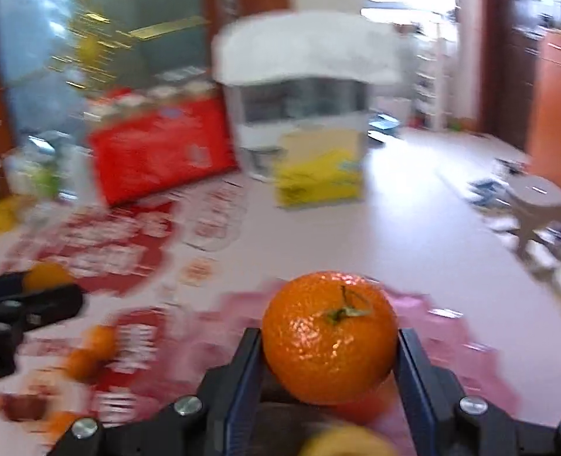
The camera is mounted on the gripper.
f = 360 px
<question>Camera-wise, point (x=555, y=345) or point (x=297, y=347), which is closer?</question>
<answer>Pretty sure it's point (x=297, y=347).</answer>
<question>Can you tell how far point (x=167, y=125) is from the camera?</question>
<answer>Roughly 65.0 cm.</answer>
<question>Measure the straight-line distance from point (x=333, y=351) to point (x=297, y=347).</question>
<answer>Roughly 1.1 cm.</answer>
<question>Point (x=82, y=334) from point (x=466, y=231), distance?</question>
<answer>Best guess: 53.6 cm.</answer>
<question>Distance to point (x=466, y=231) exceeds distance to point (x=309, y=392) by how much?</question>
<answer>35.7 cm farther.</answer>
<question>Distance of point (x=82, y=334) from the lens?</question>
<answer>About 38.9 cm from the camera.</answer>
